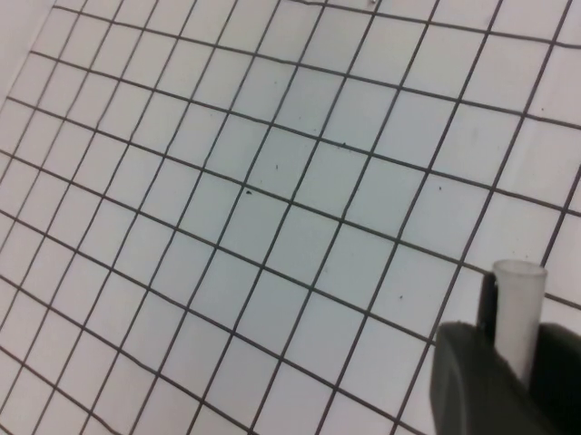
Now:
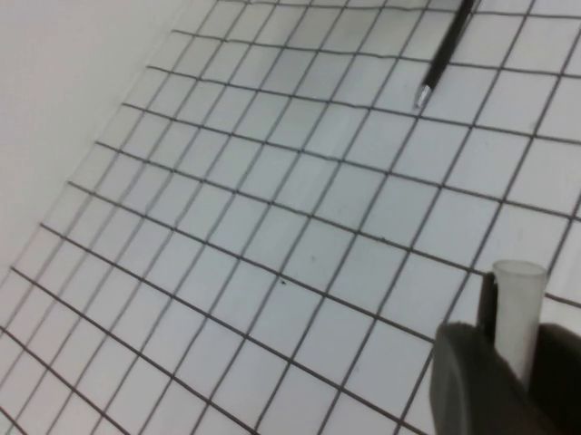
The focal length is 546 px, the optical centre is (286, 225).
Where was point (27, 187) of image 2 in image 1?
out of view
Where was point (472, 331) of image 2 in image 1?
on the gripper
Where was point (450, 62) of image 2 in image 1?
out of view
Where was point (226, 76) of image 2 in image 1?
out of view
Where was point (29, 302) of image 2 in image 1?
out of view
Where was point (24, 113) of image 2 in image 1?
out of view
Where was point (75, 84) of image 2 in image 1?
out of view
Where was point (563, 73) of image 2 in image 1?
out of view
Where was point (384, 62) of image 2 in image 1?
out of view
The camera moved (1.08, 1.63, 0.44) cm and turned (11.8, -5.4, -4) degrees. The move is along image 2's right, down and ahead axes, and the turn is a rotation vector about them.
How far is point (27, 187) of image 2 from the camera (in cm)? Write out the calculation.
Match in image 1: out of view, so can't triangulate
Depth ≈ 51.2 cm
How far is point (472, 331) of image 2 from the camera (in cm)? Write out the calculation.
Match in image 1: it moves with the camera, so can't triangulate
Depth ≈ 10.6 cm
